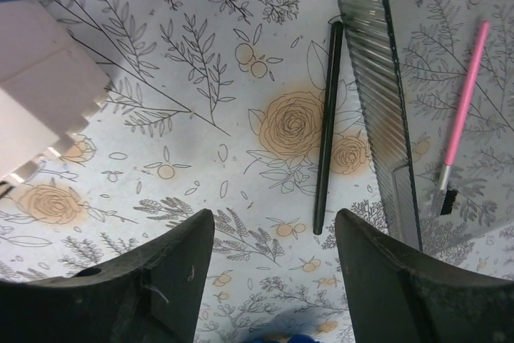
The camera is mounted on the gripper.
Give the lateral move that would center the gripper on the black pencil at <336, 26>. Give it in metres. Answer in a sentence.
The arm's lateral step to align the jaws with the black pencil at <336, 26> is 0.03m to the right.
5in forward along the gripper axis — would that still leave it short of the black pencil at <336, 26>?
No
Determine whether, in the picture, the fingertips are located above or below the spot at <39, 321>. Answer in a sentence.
In the picture, the fingertips are above the spot at <39, 321>.
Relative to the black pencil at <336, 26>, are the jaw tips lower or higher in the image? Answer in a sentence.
The jaw tips are lower in the image.
